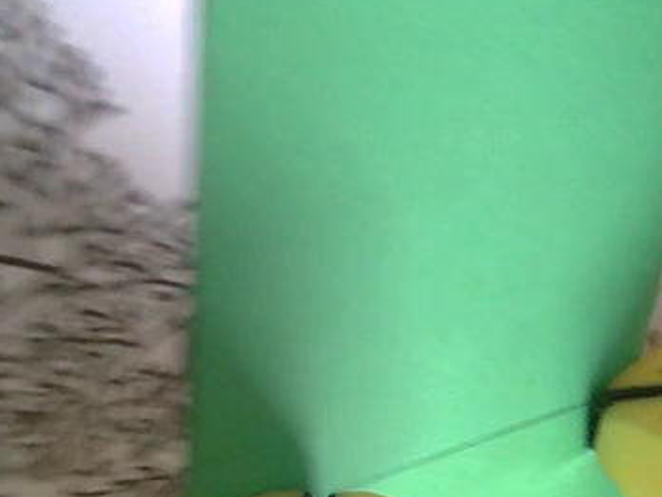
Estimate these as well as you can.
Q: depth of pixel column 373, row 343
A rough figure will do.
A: 0.09 m
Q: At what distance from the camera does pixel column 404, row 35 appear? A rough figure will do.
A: 0.09 m
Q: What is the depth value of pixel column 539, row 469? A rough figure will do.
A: 0.13 m
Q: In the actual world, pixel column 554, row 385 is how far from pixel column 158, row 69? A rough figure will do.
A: 0.09 m
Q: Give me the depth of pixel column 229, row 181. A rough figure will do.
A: 0.08 m
